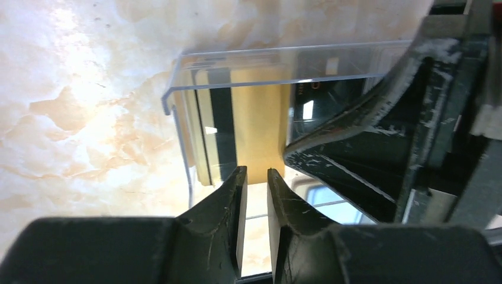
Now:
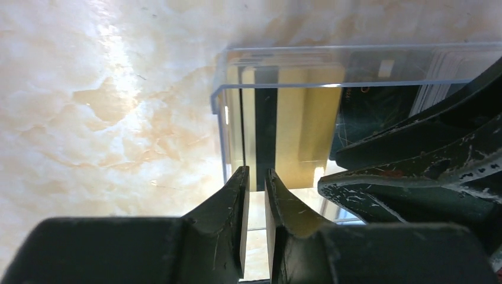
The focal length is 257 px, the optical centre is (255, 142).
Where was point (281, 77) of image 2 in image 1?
[233, 77]
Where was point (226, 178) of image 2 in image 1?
[190, 179]
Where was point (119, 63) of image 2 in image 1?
[76, 72]
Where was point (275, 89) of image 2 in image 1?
[228, 88]
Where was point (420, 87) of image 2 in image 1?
[364, 80]
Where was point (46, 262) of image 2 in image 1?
on the gripper
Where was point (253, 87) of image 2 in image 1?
[207, 87]
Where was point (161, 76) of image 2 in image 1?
[120, 83]
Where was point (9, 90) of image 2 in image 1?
out of view
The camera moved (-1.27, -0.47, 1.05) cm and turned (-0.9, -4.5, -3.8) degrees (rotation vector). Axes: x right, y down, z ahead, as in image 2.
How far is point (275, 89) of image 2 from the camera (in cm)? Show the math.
In image 1: (228, 88)
Lens distortion: small
Corrected for the turn = (228, 88) rotated by (0.9, 4.5, 3.8) degrees = (252, 83)
Parallax in x = 252 − 275 = -23 px
Pixels from centre = 252 − 255 = -3 px
Depth = (focal length × move right − pixels from centre × move ahead) ÷ parallax = (257 × (-1.27) − (-3) × 1.05) ÷ (-23) = (-326.39 − (-3.15)) ÷ (-23) = -323.24 ÷ (-23) = 14.1 cm
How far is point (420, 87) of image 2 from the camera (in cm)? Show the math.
In image 1: (364, 80)
Lens distortion: small
Corrected for the turn = (364, 80) rotated by (0.9, 4.5, 3.8) degrees = (393, 82)
Parallax in x = 393 − 420 = -27 px
Pixels from centre = 393 − 255 = 138 px
Depth = (focal length × move right − pixels from centre × move ahead) ÷ parallax = (257 × (-1.27) − 138 × 1.05) ÷ (-27) = (-326.39 − 144.9) ÷ (-27) = -471.29 ÷ (-27) = 17.5 cm
